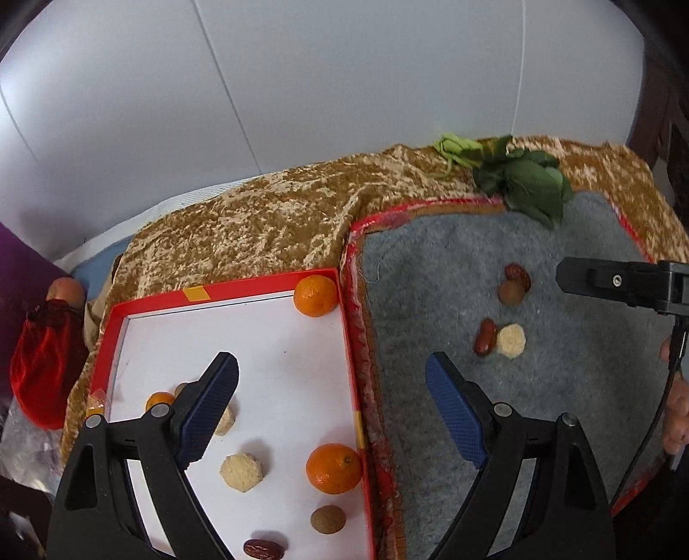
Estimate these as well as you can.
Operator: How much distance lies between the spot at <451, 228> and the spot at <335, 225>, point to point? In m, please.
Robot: 0.115
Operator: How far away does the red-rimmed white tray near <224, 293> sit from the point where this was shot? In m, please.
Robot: 0.230
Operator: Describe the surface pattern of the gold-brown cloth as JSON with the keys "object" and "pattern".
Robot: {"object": "gold-brown cloth", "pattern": "mottled, with lighter and darker patches"}
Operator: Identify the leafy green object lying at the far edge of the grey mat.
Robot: It is a bunch of leafy greens.
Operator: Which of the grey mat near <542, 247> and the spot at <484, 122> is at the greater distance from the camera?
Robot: spot at <484, 122>
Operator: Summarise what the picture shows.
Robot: A two-jawed gripper is over a red-rimmed white surface and a grey mat, with small orange, brown and beige items on them, a bunch of greens and a gold-brown cloth behind.
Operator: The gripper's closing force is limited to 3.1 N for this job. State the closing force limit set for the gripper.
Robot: The closing force limit is 3.1 N.
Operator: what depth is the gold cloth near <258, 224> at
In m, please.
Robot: 0.283
